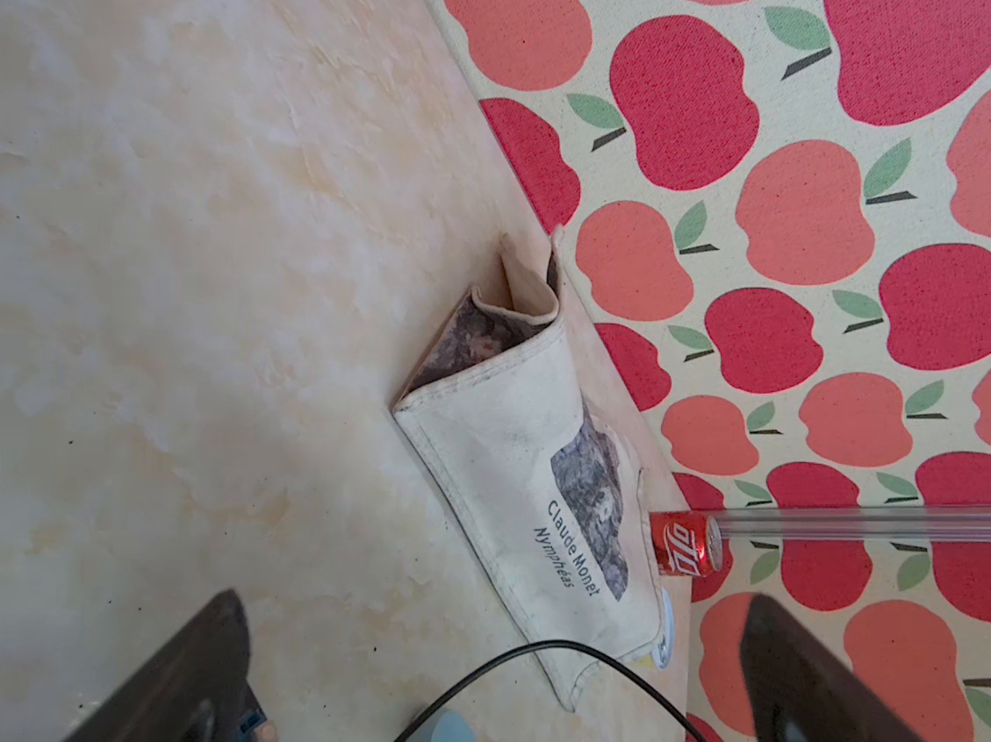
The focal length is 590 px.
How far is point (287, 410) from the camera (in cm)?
35.5
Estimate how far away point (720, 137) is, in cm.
63.6
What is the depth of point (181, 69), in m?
0.34
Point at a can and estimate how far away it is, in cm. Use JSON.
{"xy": [684, 533], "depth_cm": 65.7}
